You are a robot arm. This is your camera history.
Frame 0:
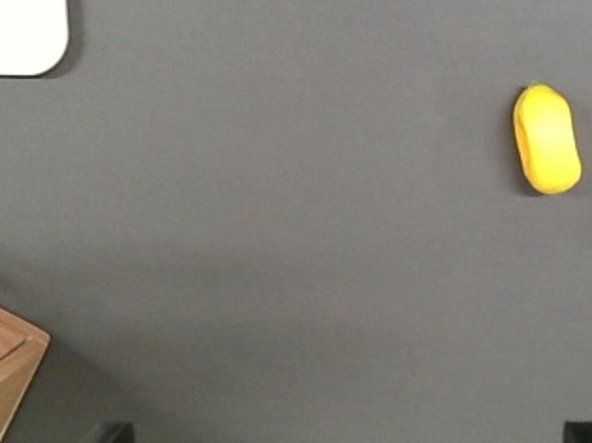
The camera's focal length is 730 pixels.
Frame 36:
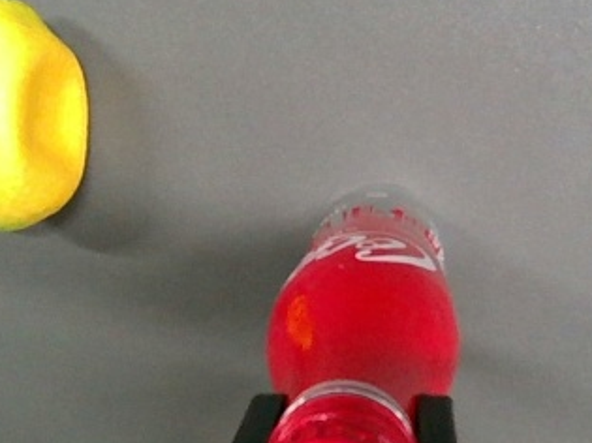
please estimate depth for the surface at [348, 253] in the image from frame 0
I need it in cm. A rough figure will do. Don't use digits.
Sixty-one centimetres.
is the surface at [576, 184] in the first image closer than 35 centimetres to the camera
No.
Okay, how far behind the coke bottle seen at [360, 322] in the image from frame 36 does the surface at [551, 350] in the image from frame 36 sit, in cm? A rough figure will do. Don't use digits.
Fourteen centimetres.
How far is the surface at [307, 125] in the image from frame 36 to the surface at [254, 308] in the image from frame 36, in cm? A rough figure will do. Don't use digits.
Eight centimetres.
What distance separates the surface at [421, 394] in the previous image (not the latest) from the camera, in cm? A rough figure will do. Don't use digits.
Sixty-three centimetres.
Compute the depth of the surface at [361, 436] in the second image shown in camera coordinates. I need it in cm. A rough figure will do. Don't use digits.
Eleven centimetres.
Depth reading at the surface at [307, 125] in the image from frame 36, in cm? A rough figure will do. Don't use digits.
Twenty-nine centimetres.
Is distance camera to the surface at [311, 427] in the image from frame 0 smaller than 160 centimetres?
Yes.
